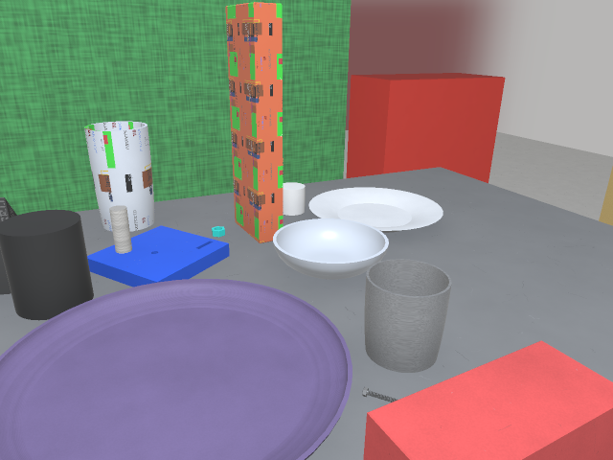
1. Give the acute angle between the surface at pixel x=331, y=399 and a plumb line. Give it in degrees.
about 61 degrees
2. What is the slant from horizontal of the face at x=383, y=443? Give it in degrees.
about 90 degrees
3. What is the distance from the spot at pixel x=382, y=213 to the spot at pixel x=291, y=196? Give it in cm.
about 10.8 centimeters
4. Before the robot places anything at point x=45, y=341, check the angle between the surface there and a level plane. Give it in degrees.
about 30 degrees
